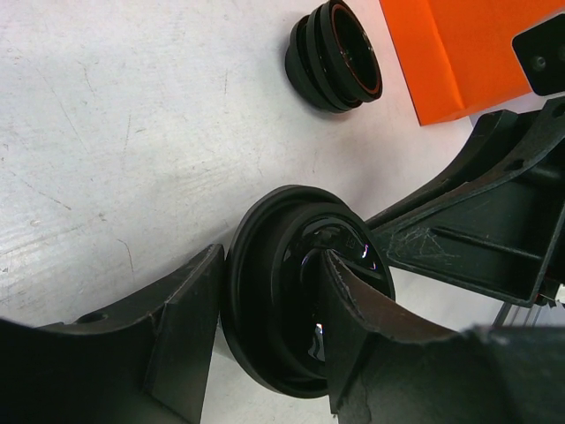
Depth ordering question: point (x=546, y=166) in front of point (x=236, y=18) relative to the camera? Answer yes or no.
Yes
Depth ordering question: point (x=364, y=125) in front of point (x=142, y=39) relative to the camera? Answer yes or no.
No
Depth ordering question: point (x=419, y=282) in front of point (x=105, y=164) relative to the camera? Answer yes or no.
No
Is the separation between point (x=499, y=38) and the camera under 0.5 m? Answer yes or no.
Yes
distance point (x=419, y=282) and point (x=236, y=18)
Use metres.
About 0.316 m
